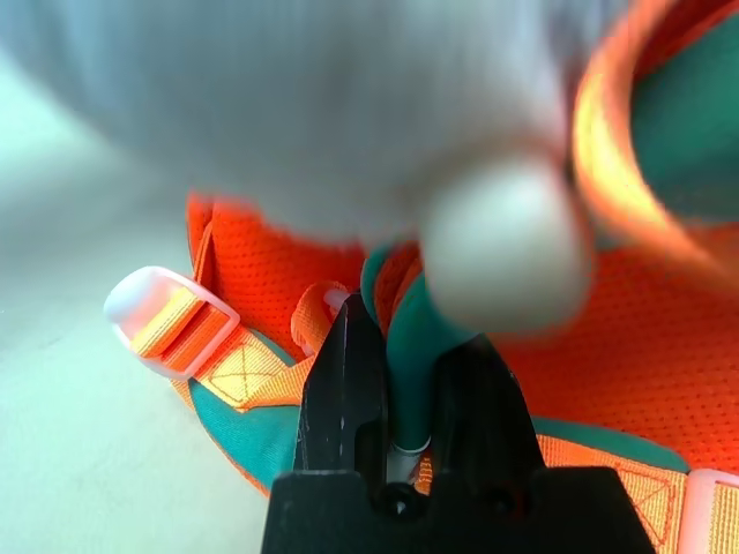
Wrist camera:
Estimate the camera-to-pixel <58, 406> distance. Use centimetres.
The depth of pixel <58, 406> is 18.3 centimetres.
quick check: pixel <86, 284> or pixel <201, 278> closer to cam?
Of pixel <86, 284> and pixel <201, 278>, the shallower in depth is pixel <201, 278>.
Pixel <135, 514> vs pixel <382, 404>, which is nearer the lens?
Of pixel <135, 514> and pixel <382, 404>, the camera is closer to pixel <382, 404>.
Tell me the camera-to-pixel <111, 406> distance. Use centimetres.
Seen from the camera, pixel <111, 406> lies at a depth of 18.6 centimetres.
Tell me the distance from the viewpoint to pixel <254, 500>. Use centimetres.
Relative to the camera, pixel <254, 500> sits at a depth of 17.0 centimetres.
